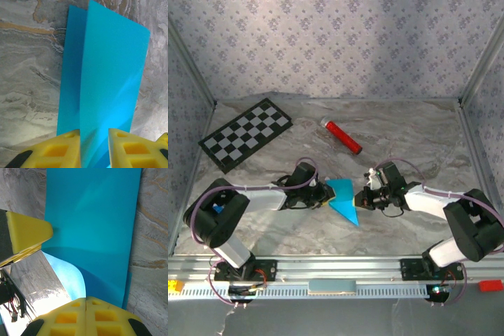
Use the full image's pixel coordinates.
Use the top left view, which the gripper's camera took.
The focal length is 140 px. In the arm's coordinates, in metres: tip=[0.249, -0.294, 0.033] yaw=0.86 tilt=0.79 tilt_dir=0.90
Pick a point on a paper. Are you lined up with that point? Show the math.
Paper: pixel (109, 70)
Where the gripper would land if it went straight down: (92, 134)
Offset right in the image ≈ 0.023 m
Offset up in the image ≈ 0.039 m
Image right, in the arm's axes = (cos(yaw), sin(yaw)) = (cos(0.86), sin(0.86)) = (0.652, 0.758)
Image up, in the arm's axes = (-sin(yaw), cos(yaw)) = (-0.758, 0.652)
Move = offset right × image right + offset up × image up = 0.023 × (0.652, 0.758) + 0.039 × (-0.758, 0.652) = (-0.015, 0.043) m
New position = tip + move = (0.249, -0.294) + (-0.015, 0.043) = (0.234, -0.251) m
Distance to move = √((-0.015)² + 0.043²) = 0.046 m
Lined up (within 0.02 m)? 0.046 ≥ 0.02, so no
